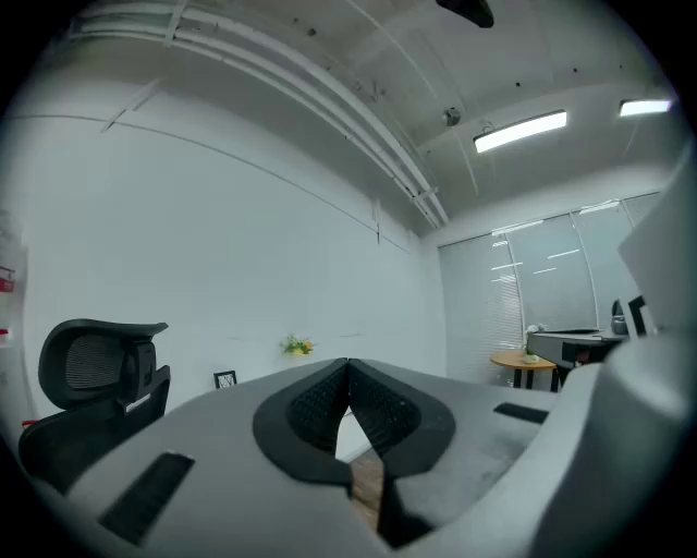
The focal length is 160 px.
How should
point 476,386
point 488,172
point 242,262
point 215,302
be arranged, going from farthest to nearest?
point 488,172 → point 242,262 → point 215,302 → point 476,386

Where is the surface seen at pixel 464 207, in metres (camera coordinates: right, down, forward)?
(2.089, -1.267, 2.470)

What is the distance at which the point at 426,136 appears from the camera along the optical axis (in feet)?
6.530

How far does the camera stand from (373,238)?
5.880ft

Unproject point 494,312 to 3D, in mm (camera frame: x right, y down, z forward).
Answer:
(2158, 504, 1926)

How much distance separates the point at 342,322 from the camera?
1.259 m

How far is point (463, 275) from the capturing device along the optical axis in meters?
2.350

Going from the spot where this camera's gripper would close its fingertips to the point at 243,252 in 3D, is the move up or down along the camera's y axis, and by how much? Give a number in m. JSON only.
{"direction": "up", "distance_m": 0.199}

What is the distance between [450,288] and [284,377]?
293.0cm

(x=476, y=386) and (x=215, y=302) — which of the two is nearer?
(x=476, y=386)

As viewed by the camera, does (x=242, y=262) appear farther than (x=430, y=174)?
No

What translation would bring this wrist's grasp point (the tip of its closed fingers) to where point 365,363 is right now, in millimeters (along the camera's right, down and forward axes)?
(3, 1, -11)

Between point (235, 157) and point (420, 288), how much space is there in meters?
2.761

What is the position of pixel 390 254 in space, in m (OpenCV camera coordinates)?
(0.525, -0.293, 1.998)

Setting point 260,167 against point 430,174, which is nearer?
point 260,167

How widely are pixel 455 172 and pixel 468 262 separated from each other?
182.7cm

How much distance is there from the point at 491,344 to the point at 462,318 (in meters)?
0.598

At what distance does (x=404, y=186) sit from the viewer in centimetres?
186.7

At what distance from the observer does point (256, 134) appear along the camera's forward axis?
0.966 meters

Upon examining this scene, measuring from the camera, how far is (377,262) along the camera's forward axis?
1762 mm

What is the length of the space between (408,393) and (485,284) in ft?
9.526

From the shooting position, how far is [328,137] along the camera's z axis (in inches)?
63.15

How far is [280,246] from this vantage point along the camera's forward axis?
1.010 metres

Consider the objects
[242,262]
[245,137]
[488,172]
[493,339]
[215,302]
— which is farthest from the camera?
[488,172]

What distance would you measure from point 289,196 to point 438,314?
8.617 feet

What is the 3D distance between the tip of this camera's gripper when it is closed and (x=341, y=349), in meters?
1.201

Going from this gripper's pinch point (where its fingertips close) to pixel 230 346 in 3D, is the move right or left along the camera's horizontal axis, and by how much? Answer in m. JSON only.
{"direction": "left", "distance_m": 0.608}
